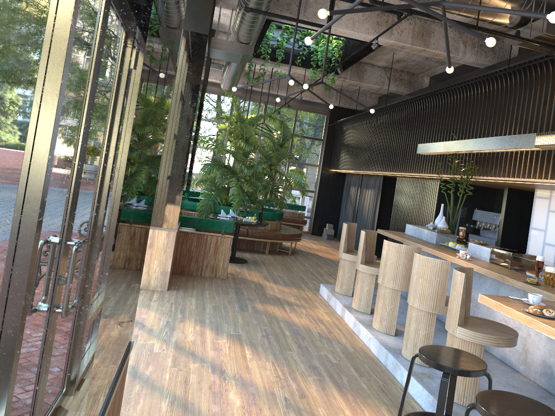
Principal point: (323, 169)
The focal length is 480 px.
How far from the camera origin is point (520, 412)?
2.30 meters

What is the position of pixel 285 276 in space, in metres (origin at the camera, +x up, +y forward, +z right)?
(-1.78, 8.00, -0.63)

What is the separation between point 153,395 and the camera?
11.0 ft

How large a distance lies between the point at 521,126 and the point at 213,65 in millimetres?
8421

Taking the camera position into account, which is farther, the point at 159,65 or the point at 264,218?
the point at 264,218

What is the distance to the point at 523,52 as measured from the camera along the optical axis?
25.9 feet

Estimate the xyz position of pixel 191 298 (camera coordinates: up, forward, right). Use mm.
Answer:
(-1574, 5857, -1602)

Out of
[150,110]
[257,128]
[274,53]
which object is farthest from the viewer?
[257,128]

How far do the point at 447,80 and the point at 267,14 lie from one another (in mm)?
5249

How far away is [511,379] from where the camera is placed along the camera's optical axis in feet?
14.2

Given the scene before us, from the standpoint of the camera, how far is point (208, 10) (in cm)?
611

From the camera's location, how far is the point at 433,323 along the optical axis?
4.32 meters

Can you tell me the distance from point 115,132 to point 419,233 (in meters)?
6.16

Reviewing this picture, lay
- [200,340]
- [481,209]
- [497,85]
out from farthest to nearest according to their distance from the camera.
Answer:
[481,209]
[497,85]
[200,340]

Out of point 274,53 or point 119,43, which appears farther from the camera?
point 274,53

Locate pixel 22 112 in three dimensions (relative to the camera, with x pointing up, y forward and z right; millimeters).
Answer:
(140, 1192, -746)

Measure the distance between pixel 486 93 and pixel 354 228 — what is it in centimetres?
276

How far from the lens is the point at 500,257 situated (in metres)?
5.09

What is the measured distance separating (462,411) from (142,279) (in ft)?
13.4

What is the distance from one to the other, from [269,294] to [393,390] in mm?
2929

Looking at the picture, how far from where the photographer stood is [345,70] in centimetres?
1072

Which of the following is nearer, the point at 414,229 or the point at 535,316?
the point at 535,316

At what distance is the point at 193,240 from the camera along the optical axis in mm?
7066
